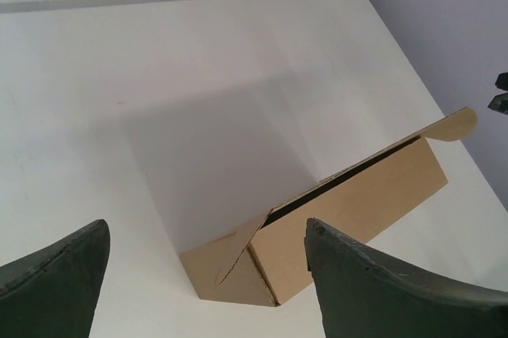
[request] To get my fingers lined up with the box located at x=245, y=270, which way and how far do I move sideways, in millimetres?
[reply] 31 to the right
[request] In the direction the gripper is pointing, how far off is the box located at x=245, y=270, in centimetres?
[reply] 3.9
